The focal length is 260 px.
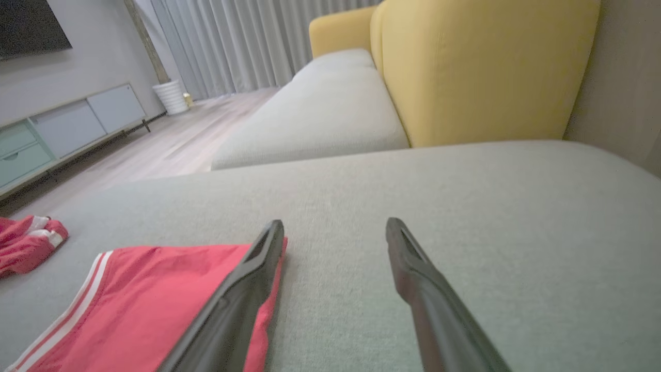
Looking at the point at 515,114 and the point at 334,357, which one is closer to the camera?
the point at 334,357

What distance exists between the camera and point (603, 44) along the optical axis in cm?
42.3

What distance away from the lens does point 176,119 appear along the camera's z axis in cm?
295.7

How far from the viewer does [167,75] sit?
310.5 centimetres

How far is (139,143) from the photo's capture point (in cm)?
235.6

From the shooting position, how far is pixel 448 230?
10.68 inches

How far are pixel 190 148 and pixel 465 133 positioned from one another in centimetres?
199.0

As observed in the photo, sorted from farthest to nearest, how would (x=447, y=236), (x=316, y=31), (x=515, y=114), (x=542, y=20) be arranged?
1. (x=316, y=31)
2. (x=515, y=114)
3. (x=542, y=20)
4. (x=447, y=236)

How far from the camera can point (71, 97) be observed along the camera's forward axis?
7.157 feet

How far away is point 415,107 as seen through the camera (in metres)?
0.613

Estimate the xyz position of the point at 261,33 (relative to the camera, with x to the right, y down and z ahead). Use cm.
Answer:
(-91.1, -227.6, 329.9)

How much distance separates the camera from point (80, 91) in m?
2.265

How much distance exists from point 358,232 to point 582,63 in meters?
0.555

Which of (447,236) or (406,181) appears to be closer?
(447,236)

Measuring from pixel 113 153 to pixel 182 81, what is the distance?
80.93 inches

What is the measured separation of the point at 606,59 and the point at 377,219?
0.537m

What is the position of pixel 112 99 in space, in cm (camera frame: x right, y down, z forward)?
(-197.1, -96.6, 222.6)

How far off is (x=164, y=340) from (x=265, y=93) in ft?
11.816

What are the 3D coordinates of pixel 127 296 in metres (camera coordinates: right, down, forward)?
(-0.202, 0.089, 0.247)

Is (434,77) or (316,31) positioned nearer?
(434,77)

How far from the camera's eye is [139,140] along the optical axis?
2.451 m

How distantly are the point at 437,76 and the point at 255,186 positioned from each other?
0.412 metres

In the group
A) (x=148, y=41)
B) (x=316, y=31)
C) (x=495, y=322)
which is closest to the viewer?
(x=495, y=322)
